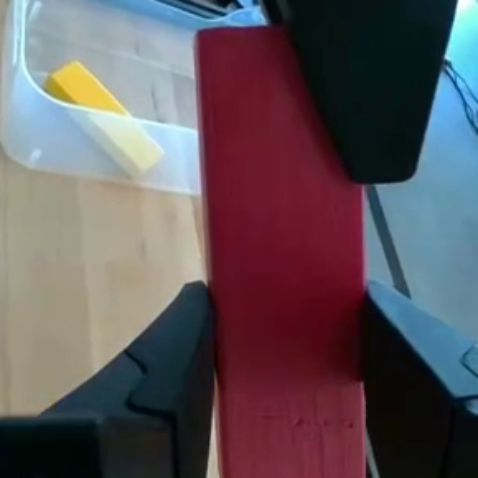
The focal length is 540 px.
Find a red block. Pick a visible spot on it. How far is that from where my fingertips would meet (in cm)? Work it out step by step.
Where the fingertips would meet: at (283, 304), depth ≈ 10.9 cm
Red block: at (284, 201), depth ≈ 9.2 cm
Forward = object depth − fingertip depth = 9.2 − 10.9 = -1.7 cm
Right of the fingertips ≈ -0.1 cm
Down from the fingertips ≈ -2.1 cm
Total distance = √(forward² + right² + down²) = √((-1.7)² + (-0.1)² + (-2.1)²) = 2.7 cm
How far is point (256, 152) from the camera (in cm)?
9.0
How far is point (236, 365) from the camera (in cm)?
9.5
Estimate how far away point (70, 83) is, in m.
0.376
